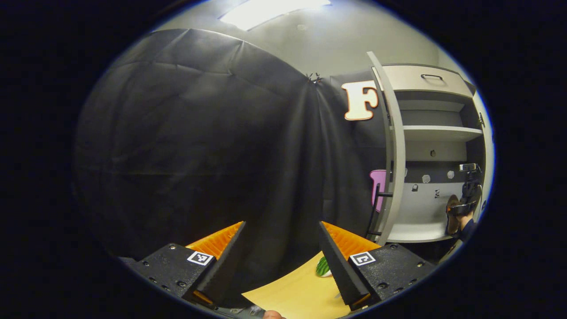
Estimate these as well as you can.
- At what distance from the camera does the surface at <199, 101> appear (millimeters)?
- 310 mm
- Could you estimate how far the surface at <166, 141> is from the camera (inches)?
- 10.0 in
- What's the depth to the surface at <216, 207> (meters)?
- 0.373 m
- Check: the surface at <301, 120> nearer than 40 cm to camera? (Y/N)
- N
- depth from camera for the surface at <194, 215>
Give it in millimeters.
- 310 mm
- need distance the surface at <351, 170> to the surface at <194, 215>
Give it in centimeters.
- 88.9 cm
